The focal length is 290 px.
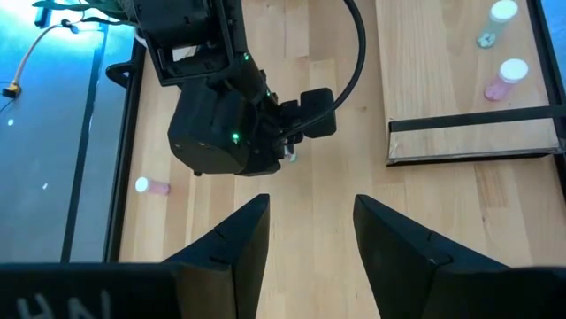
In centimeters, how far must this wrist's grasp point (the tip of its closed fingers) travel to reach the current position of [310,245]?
35.6

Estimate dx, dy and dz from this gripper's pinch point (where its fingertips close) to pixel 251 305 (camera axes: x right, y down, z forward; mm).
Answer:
(-20, 24, -23)

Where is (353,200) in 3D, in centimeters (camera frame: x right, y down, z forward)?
(10.5, 5.9, 44.5)

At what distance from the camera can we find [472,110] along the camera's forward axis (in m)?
0.383

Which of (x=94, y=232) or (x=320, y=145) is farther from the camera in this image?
(x=94, y=232)

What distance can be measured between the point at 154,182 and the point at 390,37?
466 millimetres

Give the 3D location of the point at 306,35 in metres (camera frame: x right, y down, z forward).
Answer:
(0.040, -0.242, 0.543)

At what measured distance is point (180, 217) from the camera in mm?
528

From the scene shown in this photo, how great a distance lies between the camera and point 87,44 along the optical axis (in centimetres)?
206.1

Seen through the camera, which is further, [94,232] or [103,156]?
[103,156]

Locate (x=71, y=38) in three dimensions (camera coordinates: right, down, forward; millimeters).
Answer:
(-1618, -934, 2136)

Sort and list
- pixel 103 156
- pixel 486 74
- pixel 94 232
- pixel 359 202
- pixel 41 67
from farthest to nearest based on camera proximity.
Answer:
1. pixel 41 67
2. pixel 103 156
3. pixel 94 232
4. pixel 486 74
5. pixel 359 202

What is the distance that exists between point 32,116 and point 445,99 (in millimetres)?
2643

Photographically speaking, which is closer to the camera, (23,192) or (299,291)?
(299,291)

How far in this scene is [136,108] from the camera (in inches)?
24.56

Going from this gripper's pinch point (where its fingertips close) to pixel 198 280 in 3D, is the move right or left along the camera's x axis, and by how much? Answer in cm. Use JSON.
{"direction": "left", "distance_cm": 2.4}

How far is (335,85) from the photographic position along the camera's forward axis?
19.68 inches

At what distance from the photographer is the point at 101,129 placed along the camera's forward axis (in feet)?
5.930

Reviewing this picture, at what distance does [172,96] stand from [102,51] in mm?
1856

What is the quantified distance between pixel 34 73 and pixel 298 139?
2.713m

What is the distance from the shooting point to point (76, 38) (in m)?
2.116

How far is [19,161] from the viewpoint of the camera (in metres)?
1.960

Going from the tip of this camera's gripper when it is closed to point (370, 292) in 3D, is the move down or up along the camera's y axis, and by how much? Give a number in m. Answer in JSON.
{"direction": "down", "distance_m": 0.167}

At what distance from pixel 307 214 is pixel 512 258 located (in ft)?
0.916

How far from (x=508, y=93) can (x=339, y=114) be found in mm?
232

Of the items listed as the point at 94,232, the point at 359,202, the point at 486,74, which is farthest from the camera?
the point at 94,232

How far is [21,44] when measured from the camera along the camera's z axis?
7.516ft
